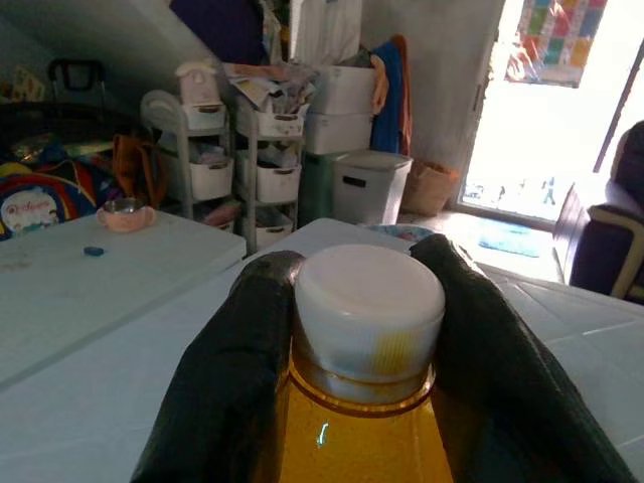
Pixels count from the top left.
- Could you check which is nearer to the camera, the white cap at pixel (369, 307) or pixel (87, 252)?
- the white cap at pixel (369, 307)
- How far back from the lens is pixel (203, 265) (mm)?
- 1000 mm
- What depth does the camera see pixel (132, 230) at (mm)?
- 1126 mm
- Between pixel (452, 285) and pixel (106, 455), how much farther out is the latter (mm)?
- 182 mm
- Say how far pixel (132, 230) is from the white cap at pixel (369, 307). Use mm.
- 1186 mm
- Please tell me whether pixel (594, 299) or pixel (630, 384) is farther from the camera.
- pixel (594, 299)
